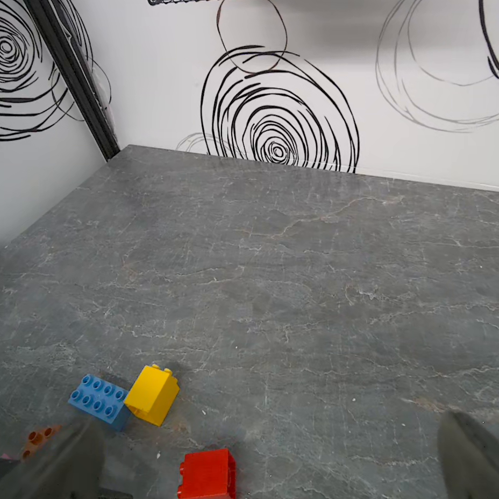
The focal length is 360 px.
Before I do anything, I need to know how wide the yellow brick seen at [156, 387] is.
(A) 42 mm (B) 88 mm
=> (A)
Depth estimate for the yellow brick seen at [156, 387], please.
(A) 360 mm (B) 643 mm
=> (A)
